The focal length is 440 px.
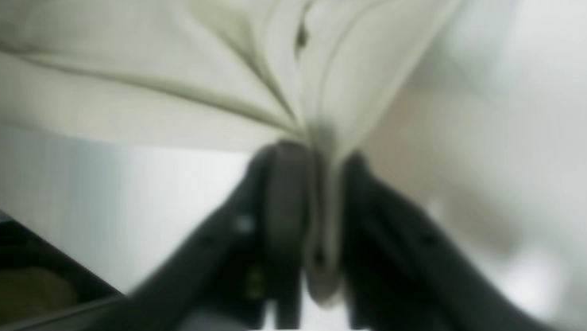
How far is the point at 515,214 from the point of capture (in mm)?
144

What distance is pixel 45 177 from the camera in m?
0.37

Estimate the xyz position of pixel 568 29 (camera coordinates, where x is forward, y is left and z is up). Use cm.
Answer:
(13.4, -8.6, 4.2)

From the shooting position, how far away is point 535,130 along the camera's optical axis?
140mm

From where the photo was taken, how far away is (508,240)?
145 millimetres

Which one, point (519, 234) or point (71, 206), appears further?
point (71, 206)

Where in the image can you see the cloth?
(128, 29)

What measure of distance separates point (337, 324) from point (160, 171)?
0.14 metres

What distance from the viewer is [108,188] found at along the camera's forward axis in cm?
31.4

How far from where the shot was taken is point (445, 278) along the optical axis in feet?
0.22

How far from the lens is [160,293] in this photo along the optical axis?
0.229 feet

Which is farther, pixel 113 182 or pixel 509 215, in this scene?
pixel 113 182

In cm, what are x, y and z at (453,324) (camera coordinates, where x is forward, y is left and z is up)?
(6.0, -2.3, -2.3)

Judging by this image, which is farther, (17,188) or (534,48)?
(17,188)

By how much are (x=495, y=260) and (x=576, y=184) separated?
0.120 feet

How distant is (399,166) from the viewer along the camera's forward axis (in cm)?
16.9

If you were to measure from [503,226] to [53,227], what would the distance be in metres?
0.35

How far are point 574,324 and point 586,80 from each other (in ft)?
0.25
